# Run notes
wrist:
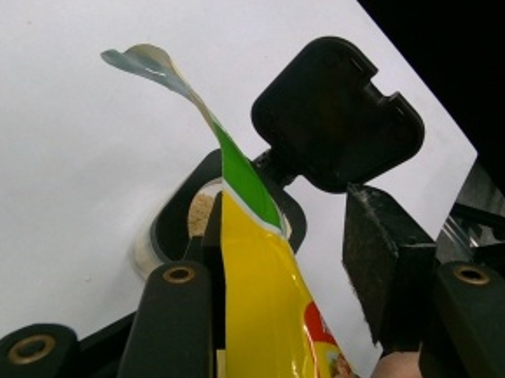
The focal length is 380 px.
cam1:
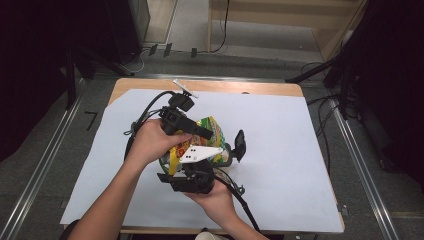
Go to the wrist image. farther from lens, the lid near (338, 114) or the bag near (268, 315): the lid
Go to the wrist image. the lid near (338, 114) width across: 2.8 in
